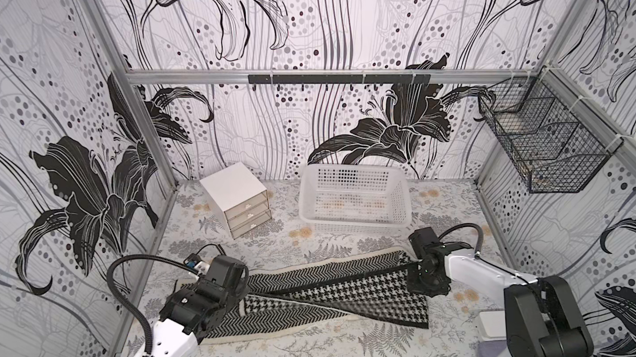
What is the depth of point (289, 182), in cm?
126.1
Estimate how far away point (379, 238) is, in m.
1.068
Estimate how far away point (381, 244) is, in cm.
105.3
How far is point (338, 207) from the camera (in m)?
1.147
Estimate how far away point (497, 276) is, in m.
0.543
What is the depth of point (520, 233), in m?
1.056
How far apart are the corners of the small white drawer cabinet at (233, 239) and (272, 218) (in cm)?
14.9
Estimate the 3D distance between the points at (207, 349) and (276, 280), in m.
0.257
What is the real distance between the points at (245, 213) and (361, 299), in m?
0.440
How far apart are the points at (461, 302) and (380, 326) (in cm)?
24.8
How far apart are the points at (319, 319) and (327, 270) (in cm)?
15.8
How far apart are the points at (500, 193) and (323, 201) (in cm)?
63.7
